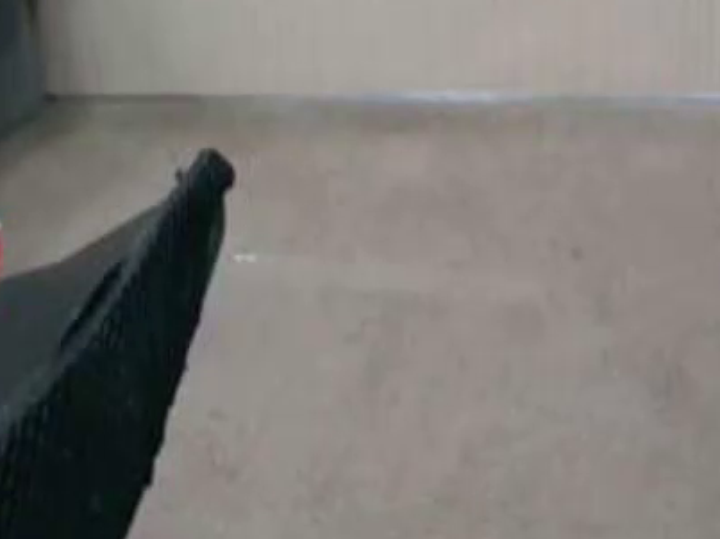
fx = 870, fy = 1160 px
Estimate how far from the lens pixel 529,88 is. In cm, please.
134.9 cm.
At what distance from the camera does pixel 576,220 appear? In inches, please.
41.1 in.
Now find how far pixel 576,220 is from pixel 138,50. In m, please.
0.798 m.
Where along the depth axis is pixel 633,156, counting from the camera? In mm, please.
1158 mm.
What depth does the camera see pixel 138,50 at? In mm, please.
1504 mm.
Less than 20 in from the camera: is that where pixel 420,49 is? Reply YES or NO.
NO.
